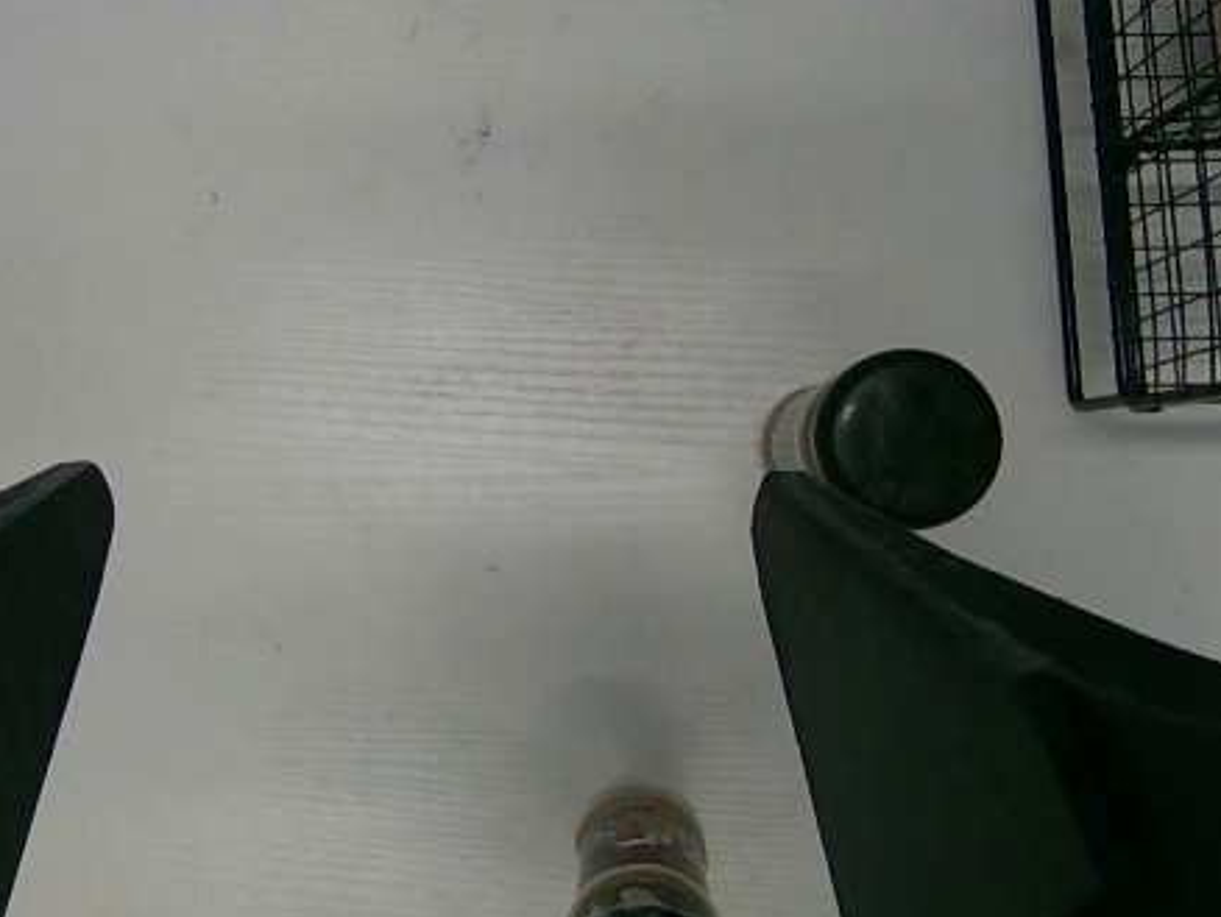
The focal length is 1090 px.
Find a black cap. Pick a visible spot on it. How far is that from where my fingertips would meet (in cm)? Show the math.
Where the fingertips would meet: at (430, 489), depth ~ 14.9 cm
Black cap: at (907, 438), depth ~ 24.2 cm
Forward = object depth - fingertip depth = 24.2 - 14.9 = 9.3 cm
Right of the fingertips ~ 10.3 cm
Down from the fingertips ~ -0.1 cm
Total distance = sqrt(forward**2 + right**2 + down**2) = sqrt(9.3**2 + 10.3**2 + (-0.1)**2) = 13.9 cm
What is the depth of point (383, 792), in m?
0.347
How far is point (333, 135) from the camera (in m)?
0.372
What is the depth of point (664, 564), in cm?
34.5
